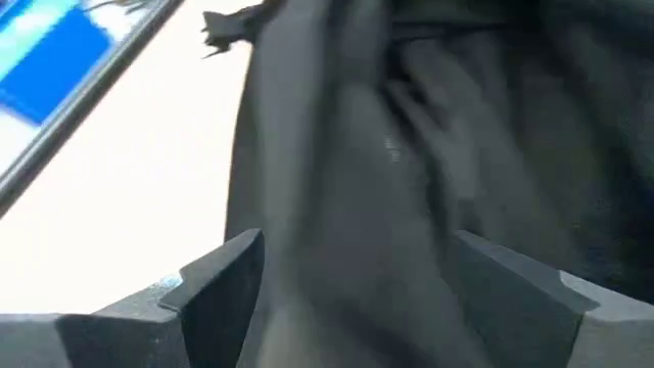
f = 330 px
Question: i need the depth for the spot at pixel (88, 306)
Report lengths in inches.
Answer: 11.0 in

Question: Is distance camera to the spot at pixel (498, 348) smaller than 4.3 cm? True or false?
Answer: false

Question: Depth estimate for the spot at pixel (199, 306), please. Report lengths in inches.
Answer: 2.5 in

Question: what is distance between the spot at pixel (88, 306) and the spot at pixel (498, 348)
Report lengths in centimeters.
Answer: 32.3 cm

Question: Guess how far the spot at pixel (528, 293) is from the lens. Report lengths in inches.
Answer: 2.8 in

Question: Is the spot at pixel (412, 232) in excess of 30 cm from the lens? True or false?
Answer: false

